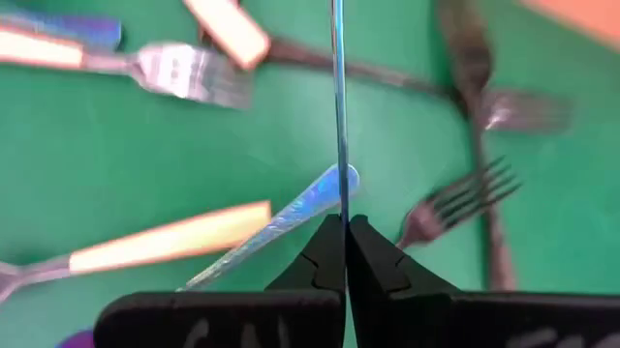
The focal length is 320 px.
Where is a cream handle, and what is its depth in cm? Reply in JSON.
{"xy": [211, 232], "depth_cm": 18.8}
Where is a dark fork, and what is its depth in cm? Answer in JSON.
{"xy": [455, 203], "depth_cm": 20.9}
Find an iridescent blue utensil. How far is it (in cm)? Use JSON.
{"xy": [320, 197], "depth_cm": 20.0}
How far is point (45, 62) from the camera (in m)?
0.18
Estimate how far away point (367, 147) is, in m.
0.20
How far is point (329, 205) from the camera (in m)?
0.20
